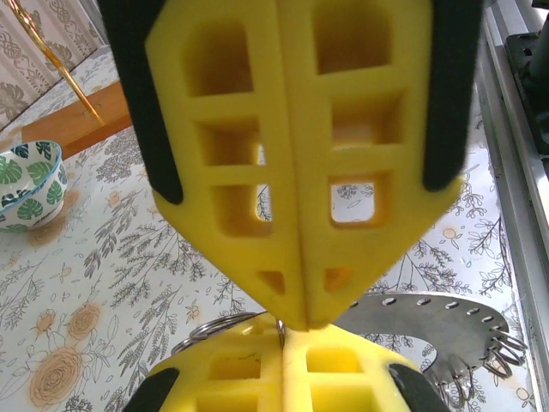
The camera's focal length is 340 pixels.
Forward distance along the tool axis, fingertips to the green leaf-patterned bowl at x=33, y=176? Answer: The green leaf-patterned bowl at x=33, y=176: 30.0 centimetres.
Looking at the image, is the green leaf-patterned bowl at x=33, y=176 situated on the gripper's left or right? Answer: Looks like left.
